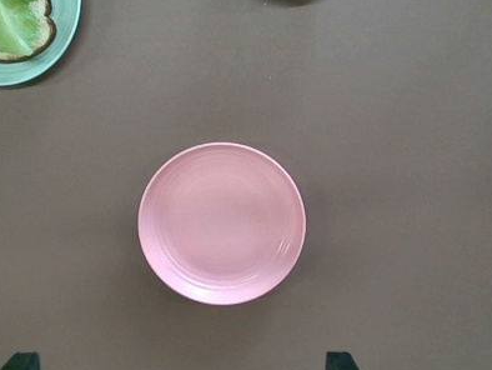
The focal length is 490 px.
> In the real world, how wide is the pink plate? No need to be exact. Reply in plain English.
I'd say 199mm.
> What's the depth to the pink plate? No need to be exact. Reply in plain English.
Close to 595mm.
